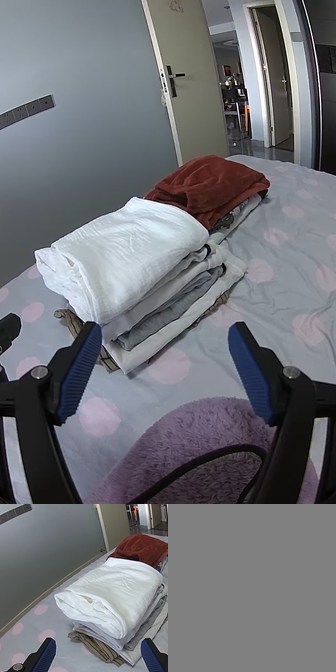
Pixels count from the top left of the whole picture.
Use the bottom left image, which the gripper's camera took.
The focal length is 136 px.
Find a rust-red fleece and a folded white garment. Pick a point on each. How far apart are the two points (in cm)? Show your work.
Rust-red fleece: pixel (142, 547), depth ≈ 57.4 cm
Folded white garment: pixel (111, 594), depth ≈ 34.0 cm
Offset in the image plane ≈ 29.4 cm
Depth offset = 57.4 - 34.0 = 23.4 cm
Total distance = sqrt(offset in the image plane^2 + depth offset^2) = sqrt(29.4^2 + 23.4^2) = 37.6 cm
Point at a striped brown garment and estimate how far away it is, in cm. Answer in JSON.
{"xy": [98, 647], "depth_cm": 37.0}
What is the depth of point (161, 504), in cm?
296.2
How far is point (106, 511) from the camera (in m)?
1.509
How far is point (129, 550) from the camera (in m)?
0.580
